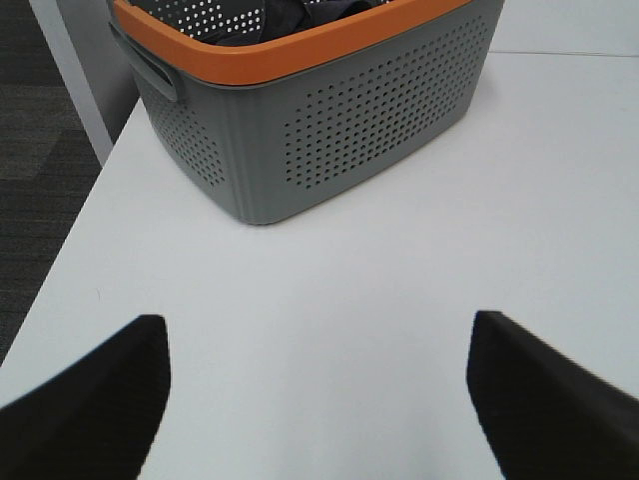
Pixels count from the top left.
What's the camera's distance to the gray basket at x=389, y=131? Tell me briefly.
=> The gray basket at x=389, y=131 sits about 0.481 m away.
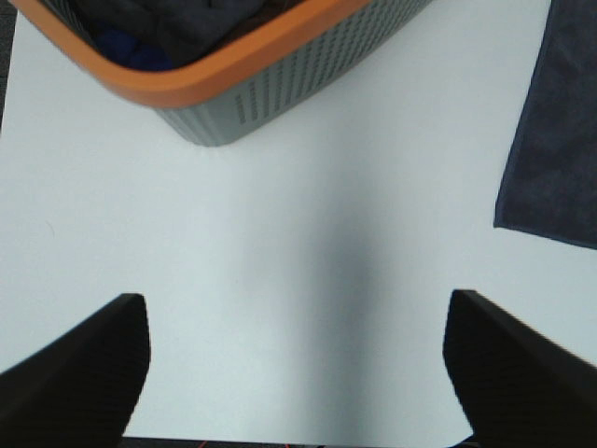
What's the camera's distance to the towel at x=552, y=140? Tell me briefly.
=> The towel at x=552, y=140 sits about 0.419 m away.
